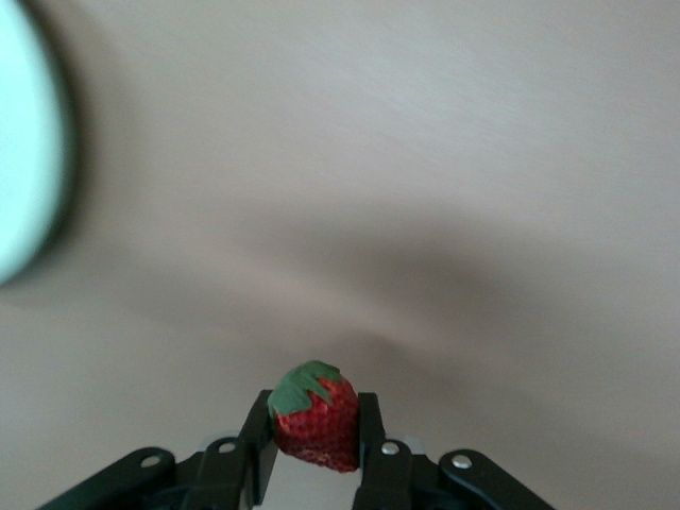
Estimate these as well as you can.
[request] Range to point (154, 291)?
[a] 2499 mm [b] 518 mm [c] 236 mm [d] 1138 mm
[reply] c
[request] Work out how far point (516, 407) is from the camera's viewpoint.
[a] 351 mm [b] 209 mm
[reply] b
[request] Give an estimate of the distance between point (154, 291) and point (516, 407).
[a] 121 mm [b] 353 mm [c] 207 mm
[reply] c
